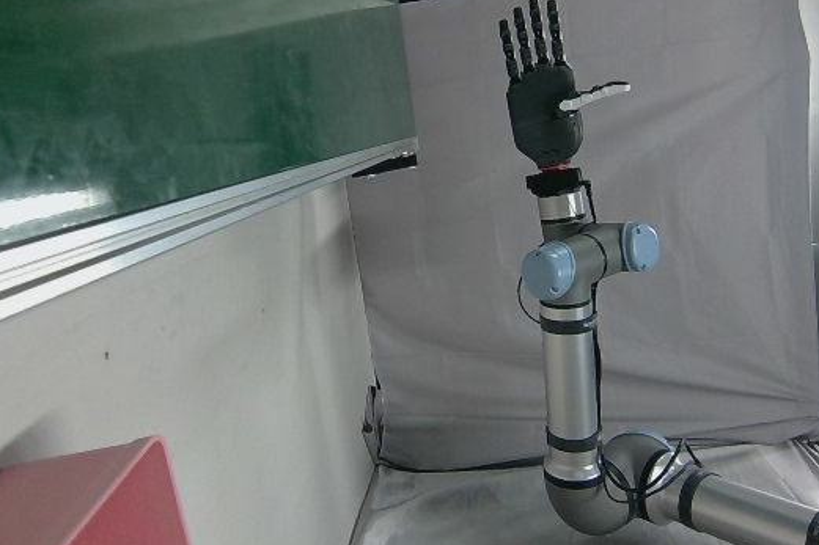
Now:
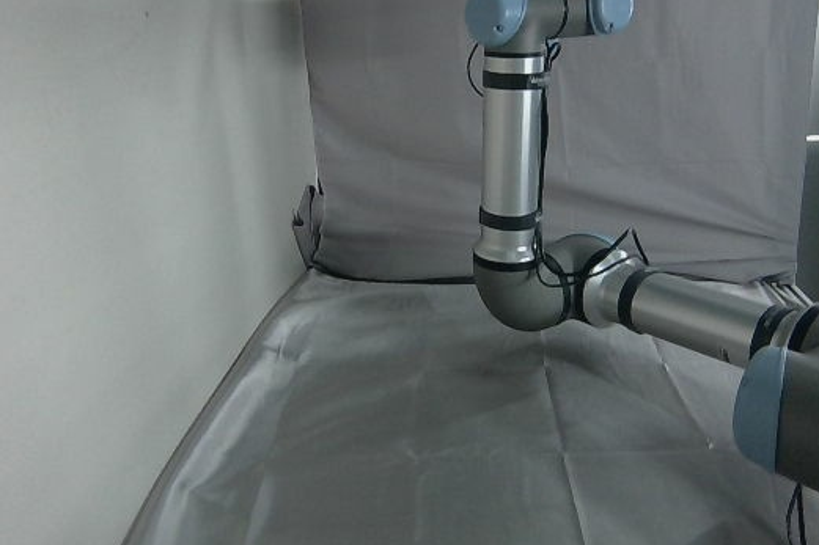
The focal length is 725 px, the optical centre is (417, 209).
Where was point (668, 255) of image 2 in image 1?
[705, 423]
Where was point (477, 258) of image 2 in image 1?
[547, 474]
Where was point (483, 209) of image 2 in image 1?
[550, 432]
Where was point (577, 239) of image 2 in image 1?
[630, 439]
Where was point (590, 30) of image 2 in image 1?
[625, 269]
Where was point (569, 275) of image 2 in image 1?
[634, 489]
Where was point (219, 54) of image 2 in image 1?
[305, 309]
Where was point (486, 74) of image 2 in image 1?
[543, 319]
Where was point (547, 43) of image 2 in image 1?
[592, 287]
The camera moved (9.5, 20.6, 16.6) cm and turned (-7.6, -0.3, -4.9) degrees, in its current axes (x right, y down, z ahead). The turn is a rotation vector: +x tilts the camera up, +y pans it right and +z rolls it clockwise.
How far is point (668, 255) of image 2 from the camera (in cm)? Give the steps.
Same point in image 1: (705, 423)
Lens distortion: small
Corrected for the turn = (705, 423) rotated by (7.6, 0.3, 4.9) degrees = (686, 345)
Parallax in y = 345 - 255 = 90 px
Pixels from centre = 345 - 209 = 136 px
Depth = (focal length * move down - pixels from centre * move ahead) / parallax = (725 * 20.6 - 136 * 16.6) / 90 = (14935 - 2257.6) / 90 = 12677.4 / 90 = 140.9 cm
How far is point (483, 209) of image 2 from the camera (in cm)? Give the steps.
Same point in image 1: (550, 432)
Lens distortion: small
Corrected for the turn = (550, 432) rotated by (7.6, 0.3, 4.9) degrees = (535, 341)
Parallax in y = 341 - 209 = 132 px
Pixels from centre = 341 - 209 = 132 px
Depth = (focal length * move down - pixels from centre * move ahead) / parallax = (725 * 20.6 - 132 * 16.6) / 132 = (14935 - 2191.2) / 132 = 12743.8 / 132 = 96.5 cm
